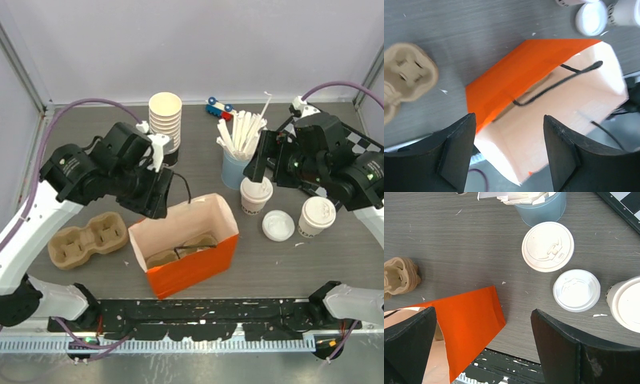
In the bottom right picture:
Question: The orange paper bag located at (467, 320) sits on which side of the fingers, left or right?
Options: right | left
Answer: left

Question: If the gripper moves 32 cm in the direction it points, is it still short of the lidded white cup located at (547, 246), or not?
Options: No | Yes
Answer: No

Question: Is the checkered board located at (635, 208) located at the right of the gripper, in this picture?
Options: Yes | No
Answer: Yes

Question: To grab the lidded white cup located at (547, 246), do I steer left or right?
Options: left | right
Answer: right

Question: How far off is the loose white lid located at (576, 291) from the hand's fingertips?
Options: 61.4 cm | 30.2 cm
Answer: 30.2 cm

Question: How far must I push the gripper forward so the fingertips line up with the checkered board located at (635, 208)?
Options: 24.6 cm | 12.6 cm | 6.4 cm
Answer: 24.6 cm

